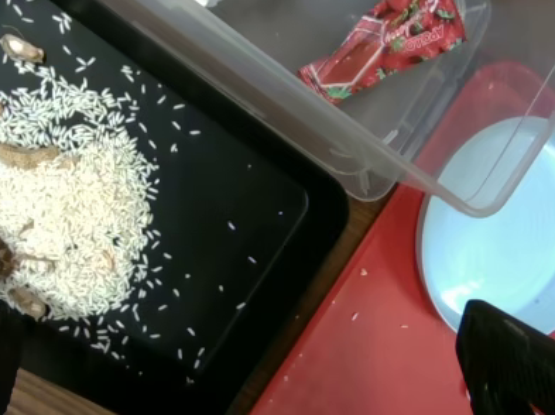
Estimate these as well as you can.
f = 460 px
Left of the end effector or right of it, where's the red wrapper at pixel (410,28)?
right
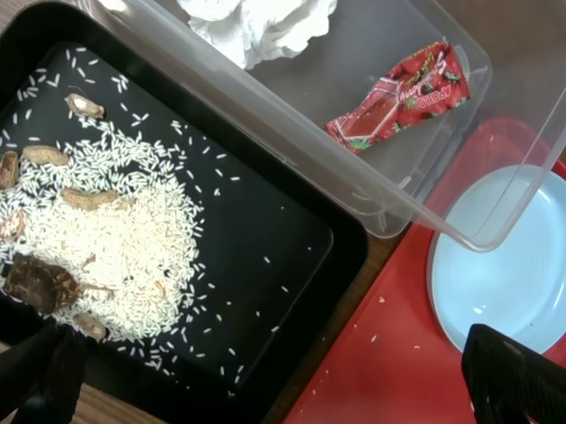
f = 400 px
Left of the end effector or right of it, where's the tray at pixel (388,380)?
right
